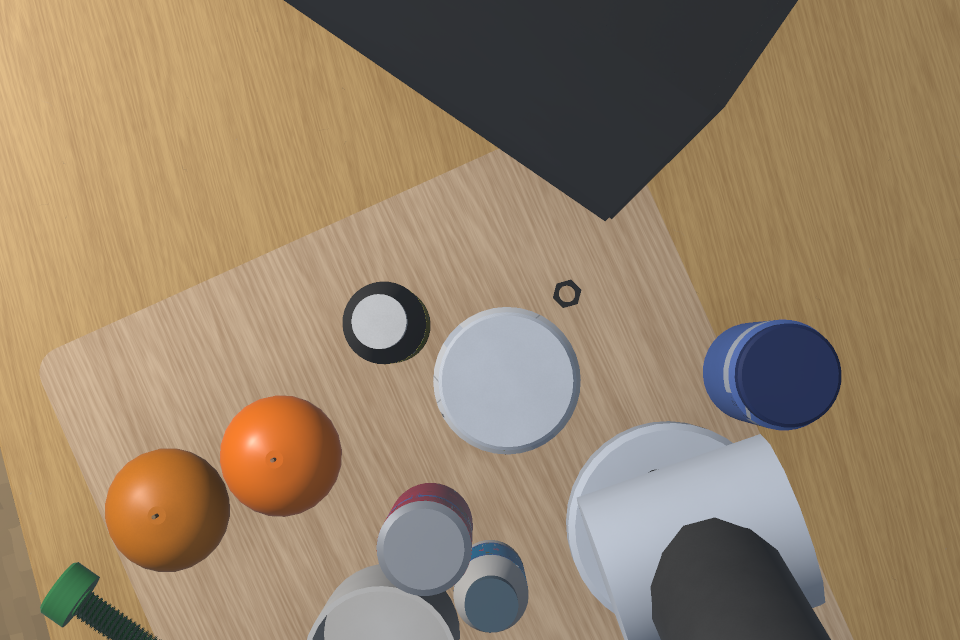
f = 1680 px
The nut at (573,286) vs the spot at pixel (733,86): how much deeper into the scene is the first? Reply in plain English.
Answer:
The nut at (573,286) is farther from the camera than the spot at pixel (733,86) by 48.5 centimeters.
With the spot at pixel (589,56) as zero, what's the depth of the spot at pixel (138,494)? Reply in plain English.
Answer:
The range offset of the spot at pixel (138,494) beyond the spot at pixel (589,56) is 37.9 centimeters.
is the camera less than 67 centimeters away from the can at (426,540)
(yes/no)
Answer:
No.
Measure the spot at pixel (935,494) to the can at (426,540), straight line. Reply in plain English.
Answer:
Taking depth into account, the spot at pixel (935,494) and the can at (426,540) are 34.7 centimeters apart.
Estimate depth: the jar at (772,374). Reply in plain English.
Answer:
The jar at (772,374) sits 93.1 centimeters from the camera.
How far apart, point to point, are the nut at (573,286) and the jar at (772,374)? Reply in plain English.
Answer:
The 3D distance between the nut at (573,286) and the jar at (772,374) comes to 17.2 centimeters.
